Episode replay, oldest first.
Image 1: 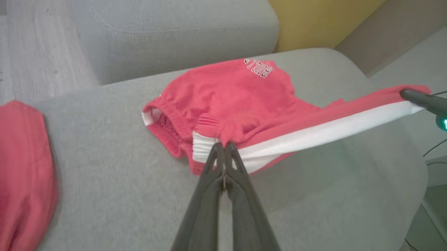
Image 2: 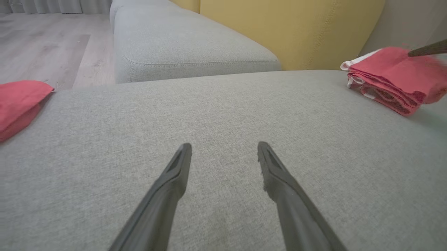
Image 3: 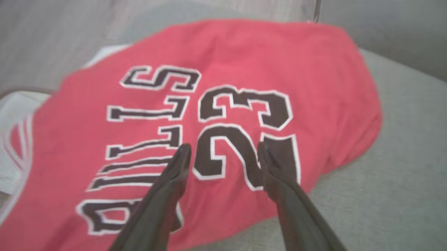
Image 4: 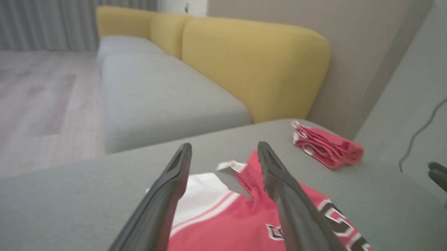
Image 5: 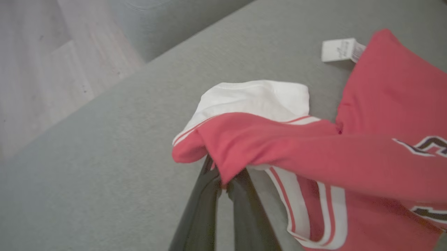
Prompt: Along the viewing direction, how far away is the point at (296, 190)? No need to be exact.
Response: Approx. 162 millimetres.

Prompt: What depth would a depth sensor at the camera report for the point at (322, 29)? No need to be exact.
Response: Approx. 240 millimetres.

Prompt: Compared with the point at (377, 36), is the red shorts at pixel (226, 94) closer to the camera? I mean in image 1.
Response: Yes.

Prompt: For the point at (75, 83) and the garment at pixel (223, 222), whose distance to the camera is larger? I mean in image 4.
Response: The point at (75, 83).

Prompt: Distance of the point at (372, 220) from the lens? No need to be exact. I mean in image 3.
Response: Approx. 147 millimetres.

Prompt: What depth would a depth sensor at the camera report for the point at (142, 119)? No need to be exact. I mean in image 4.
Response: Approx. 550 millimetres.

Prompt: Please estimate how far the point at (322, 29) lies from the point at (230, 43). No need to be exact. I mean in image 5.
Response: Approx. 135 millimetres.

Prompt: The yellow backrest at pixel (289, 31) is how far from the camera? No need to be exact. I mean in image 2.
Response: Approx. 640 millimetres.

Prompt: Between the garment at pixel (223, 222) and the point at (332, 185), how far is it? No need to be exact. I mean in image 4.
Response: Approx. 274 millimetres.

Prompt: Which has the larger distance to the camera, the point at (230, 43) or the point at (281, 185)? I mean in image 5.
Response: The point at (230, 43).

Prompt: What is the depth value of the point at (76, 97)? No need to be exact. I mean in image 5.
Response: Approx. 709 millimetres.

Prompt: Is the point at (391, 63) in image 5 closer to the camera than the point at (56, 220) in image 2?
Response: No.

